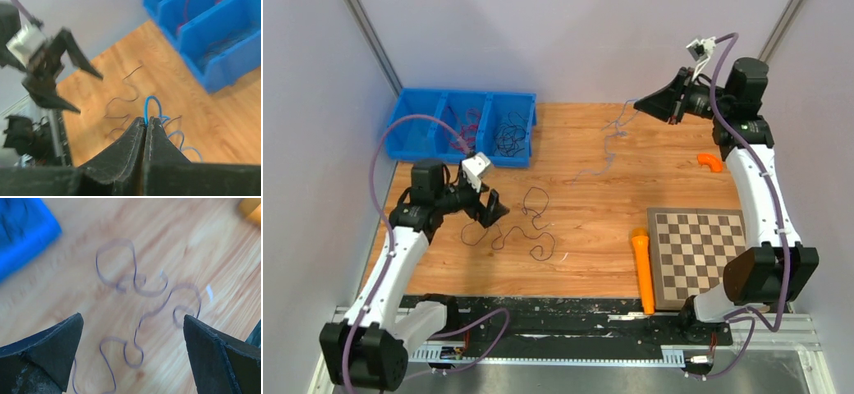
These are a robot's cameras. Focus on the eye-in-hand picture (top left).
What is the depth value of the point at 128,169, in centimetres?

7.7 cm.

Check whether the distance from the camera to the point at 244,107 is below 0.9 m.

Yes.

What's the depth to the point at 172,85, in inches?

26.7 in.

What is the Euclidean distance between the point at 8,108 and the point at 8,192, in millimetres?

1077 mm.

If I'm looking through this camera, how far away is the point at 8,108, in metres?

1.008 m.

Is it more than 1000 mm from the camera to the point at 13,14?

No.

